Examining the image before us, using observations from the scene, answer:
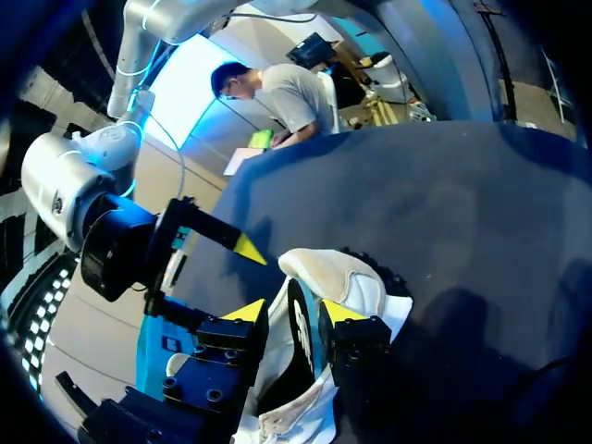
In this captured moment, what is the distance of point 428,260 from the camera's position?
16.0cm

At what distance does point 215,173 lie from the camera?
6.602ft

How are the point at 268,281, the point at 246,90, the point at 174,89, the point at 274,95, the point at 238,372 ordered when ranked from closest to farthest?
the point at 238,372, the point at 268,281, the point at 274,95, the point at 246,90, the point at 174,89

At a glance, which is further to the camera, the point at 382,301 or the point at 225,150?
the point at 225,150

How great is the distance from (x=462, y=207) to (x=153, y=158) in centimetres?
239.0

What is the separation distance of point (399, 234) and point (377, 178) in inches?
3.95

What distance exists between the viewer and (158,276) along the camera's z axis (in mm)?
160

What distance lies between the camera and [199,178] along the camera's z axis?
1.965 metres

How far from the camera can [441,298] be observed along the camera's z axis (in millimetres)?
133

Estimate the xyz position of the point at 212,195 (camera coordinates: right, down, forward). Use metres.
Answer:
(-0.953, -0.357, 2.107)

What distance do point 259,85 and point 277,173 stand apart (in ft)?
2.175

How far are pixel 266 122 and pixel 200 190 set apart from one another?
105.9 centimetres

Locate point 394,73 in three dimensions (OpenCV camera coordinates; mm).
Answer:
(869, -1332, 1142)

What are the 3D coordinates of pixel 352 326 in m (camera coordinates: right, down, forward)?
(0.026, 0.044, 0.077)

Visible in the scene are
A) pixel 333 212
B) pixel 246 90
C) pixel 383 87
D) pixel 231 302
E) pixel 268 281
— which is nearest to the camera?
pixel 333 212

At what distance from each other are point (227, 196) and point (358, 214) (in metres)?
0.678

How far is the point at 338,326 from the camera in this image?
78 mm

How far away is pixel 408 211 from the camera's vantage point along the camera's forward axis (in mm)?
202

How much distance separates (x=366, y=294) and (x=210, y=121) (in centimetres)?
214.0

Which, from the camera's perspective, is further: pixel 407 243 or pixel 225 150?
pixel 225 150

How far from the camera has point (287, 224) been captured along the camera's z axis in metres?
0.368

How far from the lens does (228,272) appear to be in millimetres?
454

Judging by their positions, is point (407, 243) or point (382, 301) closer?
point (382, 301)
